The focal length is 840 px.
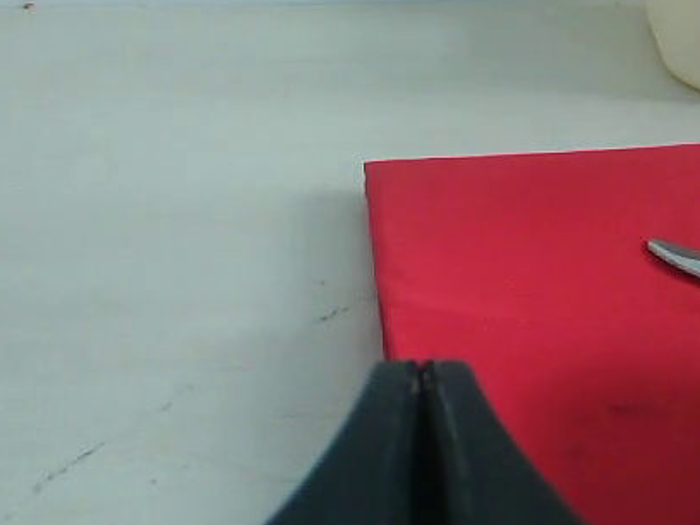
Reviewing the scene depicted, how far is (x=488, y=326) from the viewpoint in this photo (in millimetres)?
348

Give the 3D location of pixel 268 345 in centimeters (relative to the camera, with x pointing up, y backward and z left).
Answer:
(-3.5, -36.2, 3.4)

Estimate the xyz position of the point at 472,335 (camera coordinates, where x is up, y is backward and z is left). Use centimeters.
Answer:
(-3.0, -34.4, -5.0)

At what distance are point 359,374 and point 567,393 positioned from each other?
0.083 metres

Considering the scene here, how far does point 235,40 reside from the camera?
0.592m

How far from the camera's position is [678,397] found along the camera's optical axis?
315 mm

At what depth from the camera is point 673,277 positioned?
363 millimetres

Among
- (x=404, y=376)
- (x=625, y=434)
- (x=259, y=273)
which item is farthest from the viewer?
(x=259, y=273)

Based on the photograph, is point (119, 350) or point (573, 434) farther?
point (119, 350)

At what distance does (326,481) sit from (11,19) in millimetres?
629

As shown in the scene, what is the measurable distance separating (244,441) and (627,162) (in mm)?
237

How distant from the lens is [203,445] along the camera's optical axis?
0.326 meters

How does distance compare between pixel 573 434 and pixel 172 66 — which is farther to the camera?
pixel 172 66

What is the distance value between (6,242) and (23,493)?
0.496ft

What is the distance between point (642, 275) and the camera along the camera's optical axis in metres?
0.364

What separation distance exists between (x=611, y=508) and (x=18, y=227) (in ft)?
1.013

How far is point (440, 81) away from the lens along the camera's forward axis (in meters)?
0.534

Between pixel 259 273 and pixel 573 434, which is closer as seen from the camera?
pixel 573 434

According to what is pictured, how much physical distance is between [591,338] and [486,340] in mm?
42

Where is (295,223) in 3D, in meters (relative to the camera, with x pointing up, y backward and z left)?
(0.019, -0.426, 0.027)

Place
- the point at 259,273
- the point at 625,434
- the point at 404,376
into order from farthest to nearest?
the point at 259,273, the point at 625,434, the point at 404,376

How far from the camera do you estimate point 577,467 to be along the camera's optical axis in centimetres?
29.6

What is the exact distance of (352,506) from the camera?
0.081 m
